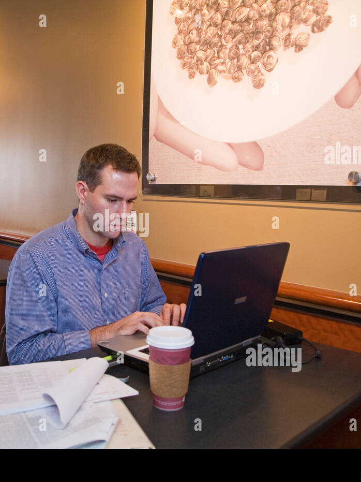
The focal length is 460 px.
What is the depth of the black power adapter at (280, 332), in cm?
155.2
